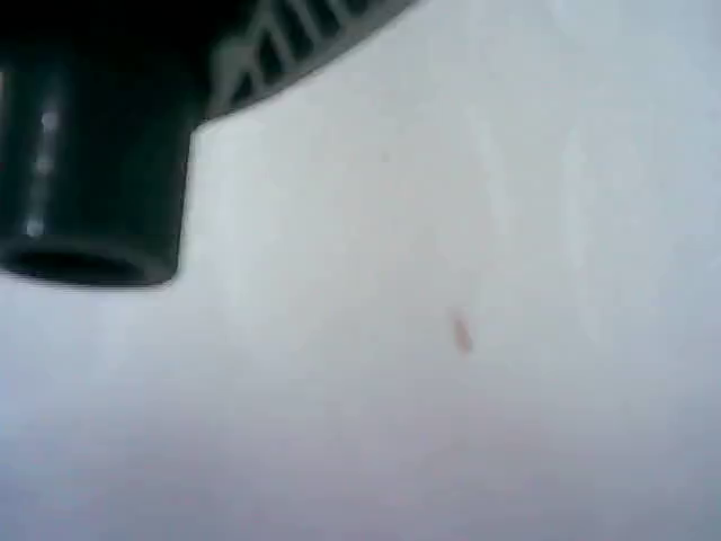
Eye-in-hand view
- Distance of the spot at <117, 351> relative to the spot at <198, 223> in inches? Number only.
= 1.0
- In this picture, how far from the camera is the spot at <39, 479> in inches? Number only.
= 3.1
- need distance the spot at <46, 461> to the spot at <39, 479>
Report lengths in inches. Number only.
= 0.1
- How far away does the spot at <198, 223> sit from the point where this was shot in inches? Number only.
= 3.5
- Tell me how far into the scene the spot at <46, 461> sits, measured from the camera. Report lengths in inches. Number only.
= 3.1
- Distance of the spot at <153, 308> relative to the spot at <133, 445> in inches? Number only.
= 0.9
